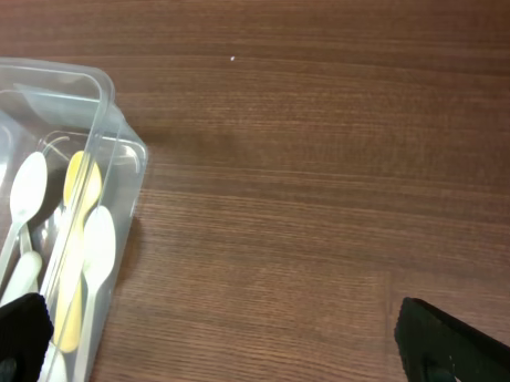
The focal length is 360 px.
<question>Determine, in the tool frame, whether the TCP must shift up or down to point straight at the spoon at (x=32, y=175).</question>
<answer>down</answer>
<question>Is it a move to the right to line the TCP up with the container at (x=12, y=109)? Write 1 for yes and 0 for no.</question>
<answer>0</answer>
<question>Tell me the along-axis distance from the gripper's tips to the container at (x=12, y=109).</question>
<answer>around 8.8in</answer>
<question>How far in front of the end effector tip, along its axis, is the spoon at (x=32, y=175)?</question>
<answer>around 8.1in</answer>
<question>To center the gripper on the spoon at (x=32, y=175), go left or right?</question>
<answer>left</answer>
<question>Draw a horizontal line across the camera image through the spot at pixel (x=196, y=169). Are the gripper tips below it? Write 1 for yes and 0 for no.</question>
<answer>1</answer>
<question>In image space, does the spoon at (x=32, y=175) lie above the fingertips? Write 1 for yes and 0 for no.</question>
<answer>1</answer>
